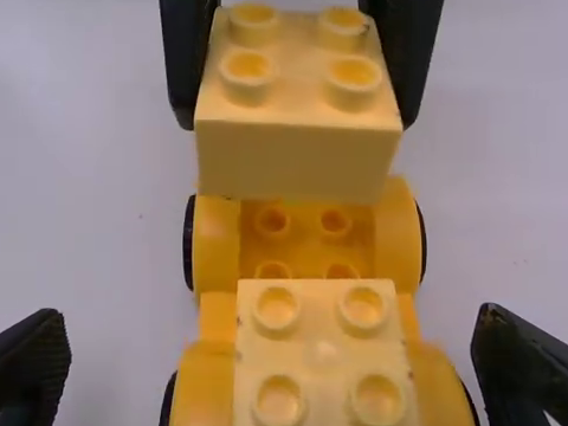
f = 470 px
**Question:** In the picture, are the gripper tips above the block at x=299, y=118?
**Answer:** no

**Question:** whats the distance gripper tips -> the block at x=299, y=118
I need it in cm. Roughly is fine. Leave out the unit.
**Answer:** 5

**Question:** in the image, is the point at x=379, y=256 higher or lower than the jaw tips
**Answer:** higher

